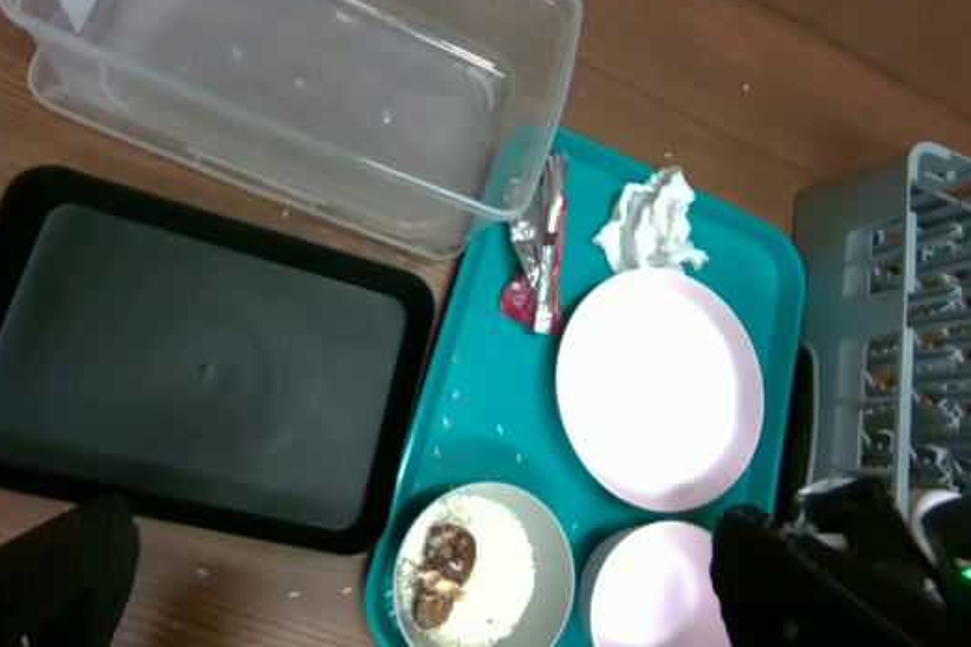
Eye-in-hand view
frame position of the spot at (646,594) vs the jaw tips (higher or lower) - lower
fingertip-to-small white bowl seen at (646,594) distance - 0.423 meters
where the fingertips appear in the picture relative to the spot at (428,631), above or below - above
